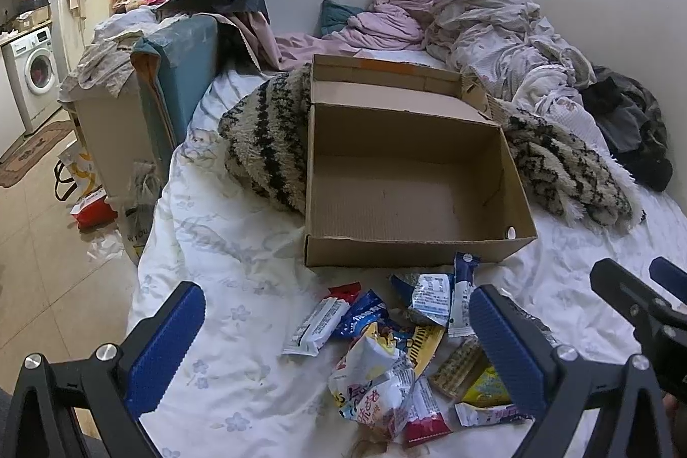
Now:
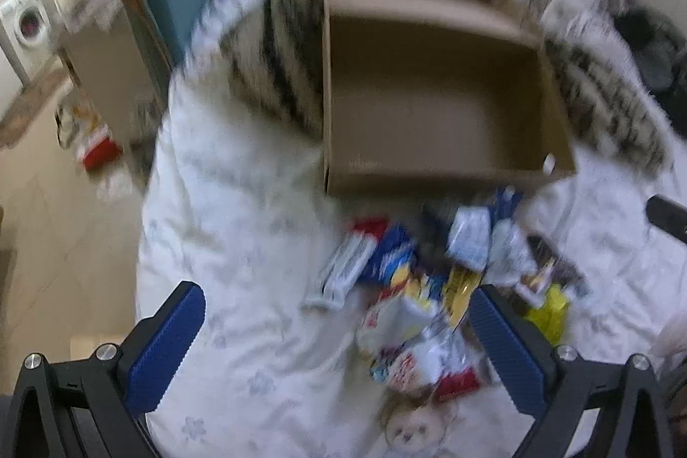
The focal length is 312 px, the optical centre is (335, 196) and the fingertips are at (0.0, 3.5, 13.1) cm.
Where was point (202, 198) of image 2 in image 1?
[195, 260]
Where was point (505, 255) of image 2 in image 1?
[463, 313]
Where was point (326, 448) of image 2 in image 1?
out of view
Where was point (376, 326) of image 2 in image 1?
[345, 368]
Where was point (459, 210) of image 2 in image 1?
[421, 275]
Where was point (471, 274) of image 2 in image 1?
[434, 330]
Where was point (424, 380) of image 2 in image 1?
[388, 410]
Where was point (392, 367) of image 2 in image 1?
[359, 404]
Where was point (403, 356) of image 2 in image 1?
[369, 393]
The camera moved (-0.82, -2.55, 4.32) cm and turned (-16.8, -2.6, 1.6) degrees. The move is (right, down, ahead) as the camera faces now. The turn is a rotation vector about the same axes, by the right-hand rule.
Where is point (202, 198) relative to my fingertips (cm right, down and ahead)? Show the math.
In image 1: (195, 260)
Lens distortion: too large to triangulate
Depth by eye ≈ 32.3 cm
Right of the camera ≈ -14.8 cm
Down from the camera ≈ 0.2 cm
Offset = (right, down, depth) - fingertips = (-14.8, 0.2, 32.3) - (0.0, 3.5, 13.1) = (-14.8, -3.3, 19.2) cm
Between the fingers? no
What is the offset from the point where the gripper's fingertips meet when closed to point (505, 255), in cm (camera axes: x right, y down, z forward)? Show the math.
In image 1: (463, 313)
Lens distortion: too large to triangulate
Depth by eye ≈ 23.2 cm
Right of the camera ≈ 14.3 cm
Down from the camera ≈ 5.0 cm
Offset = (right, down, depth) - fingertips = (14.3, 5.0, 23.2) - (0.0, 3.5, 13.1) = (14.3, 1.5, 10.1) cm
Between the fingers? no
